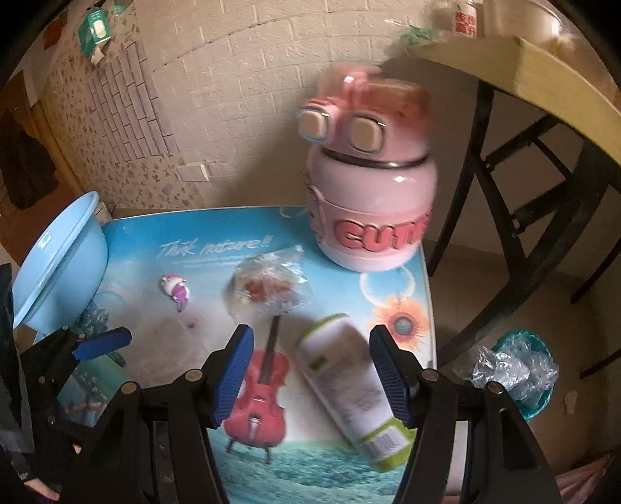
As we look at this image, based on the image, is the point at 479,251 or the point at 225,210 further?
the point at 479,251

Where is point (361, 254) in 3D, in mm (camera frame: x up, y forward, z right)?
(9, 179, 38)

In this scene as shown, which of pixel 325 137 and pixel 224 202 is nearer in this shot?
pixel 325 137

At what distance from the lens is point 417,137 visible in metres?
0.115

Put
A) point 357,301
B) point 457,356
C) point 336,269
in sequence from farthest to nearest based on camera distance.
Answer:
point 457,356 → point 336,269 → point 357,301

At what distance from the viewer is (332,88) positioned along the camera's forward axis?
121 millimetres

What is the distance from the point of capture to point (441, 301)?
0.774 meters

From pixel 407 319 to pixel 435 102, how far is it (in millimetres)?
593

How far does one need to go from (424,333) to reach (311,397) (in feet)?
0.317

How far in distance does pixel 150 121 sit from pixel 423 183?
1.124 meters

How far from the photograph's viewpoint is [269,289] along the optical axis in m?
0.185

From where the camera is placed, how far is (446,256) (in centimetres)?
86.9

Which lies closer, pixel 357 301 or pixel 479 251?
pixel 357 301

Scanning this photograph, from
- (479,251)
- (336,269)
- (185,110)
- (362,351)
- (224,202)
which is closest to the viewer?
(362,351)

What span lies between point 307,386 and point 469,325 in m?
0.375

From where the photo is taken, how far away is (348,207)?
152mm

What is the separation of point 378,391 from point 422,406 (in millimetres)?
45

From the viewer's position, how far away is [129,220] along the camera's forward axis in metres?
0.329

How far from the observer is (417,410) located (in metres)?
0.060

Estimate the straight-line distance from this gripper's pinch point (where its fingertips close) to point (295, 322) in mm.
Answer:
57

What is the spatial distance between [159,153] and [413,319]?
119.8cm

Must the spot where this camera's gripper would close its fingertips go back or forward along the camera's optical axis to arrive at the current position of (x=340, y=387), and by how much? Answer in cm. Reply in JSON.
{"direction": "back", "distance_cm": 2.1}

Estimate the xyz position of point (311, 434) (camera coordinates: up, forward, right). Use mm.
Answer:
(-110, 127, 0)

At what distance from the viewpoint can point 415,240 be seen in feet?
0.564

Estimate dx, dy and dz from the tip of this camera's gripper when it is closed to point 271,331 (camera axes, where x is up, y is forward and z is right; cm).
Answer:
(-1.5, 5.1, -3.3)

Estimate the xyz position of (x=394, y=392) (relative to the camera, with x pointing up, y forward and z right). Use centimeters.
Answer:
(-4.8, 7.7, 3.1)

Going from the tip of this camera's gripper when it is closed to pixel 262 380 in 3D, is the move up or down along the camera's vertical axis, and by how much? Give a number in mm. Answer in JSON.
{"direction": "down", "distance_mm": 46}
